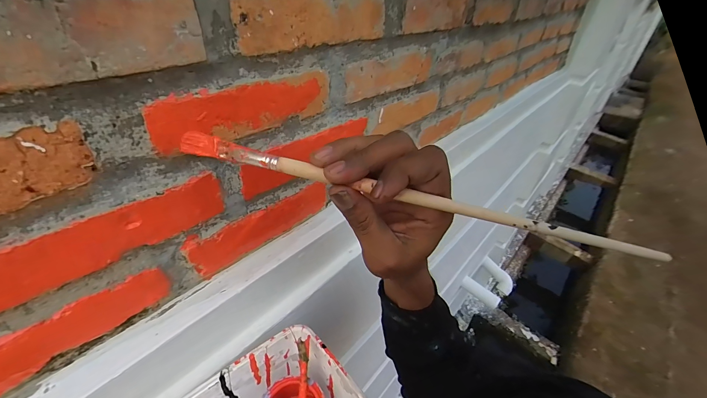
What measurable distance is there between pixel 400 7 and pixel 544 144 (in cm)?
118.3

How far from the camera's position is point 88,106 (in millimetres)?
172

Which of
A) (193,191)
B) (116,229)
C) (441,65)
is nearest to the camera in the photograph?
(116,229)

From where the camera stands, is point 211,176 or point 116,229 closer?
point 116,229

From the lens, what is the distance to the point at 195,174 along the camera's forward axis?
0.234m

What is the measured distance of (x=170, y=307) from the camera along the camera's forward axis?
268mm

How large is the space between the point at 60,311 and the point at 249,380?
0.155 metres

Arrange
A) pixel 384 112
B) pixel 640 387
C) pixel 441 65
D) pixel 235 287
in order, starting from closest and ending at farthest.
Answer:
pixel 235 287 < pixel 384 112 < pixel 441 65 < pixel 640 387

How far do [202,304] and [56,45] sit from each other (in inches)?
8.38

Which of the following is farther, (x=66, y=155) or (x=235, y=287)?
(x=235, y=287)

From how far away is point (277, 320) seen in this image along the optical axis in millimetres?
332

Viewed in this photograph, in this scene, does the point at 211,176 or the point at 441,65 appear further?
the point at 441,65

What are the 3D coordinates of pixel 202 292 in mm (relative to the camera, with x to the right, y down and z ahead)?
(-141, 88, 281)

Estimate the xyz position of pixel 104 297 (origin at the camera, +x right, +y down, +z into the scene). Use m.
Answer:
(-0.182, 0.072, 0.220)

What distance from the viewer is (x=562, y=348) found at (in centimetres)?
150.8

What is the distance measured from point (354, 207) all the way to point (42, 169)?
17.9 centimetres

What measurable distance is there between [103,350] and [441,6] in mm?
485

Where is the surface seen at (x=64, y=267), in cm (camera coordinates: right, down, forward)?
(-18.6, 4.4, 19.4)

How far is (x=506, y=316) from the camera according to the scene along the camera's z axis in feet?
5.463

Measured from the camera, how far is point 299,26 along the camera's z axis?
240mm

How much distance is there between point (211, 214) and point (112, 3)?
15.5cm

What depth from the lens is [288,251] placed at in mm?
331

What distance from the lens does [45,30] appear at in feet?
0.472
